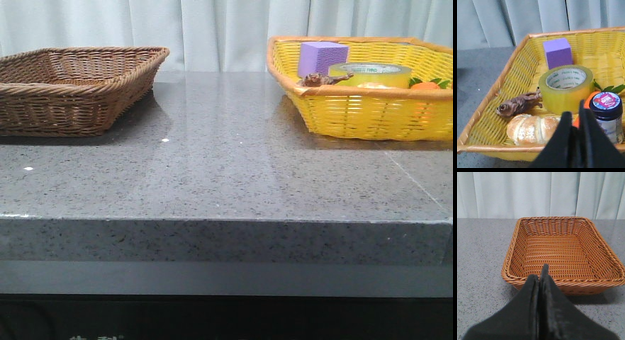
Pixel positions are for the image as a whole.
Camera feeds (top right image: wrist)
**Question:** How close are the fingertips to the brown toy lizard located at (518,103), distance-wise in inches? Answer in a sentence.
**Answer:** From the end effector fingertips to the brown toy lizard located at (518,103) it is 13.4 inches.

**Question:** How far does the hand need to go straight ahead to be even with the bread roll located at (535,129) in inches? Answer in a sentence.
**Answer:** The along-axis distance from the fingertips to the bread roll located at (535,129) works out to 8.4 inches.

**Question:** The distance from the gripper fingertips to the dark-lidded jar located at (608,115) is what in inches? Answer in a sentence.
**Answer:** The separation between the fingertips and the dark-lidded jar located at (608,115) measures 9.5 inches.

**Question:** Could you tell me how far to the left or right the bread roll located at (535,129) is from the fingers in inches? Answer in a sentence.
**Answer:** The TCP must translate sideways to align with the bread roll located at (535,129), by 2.4 inches left.

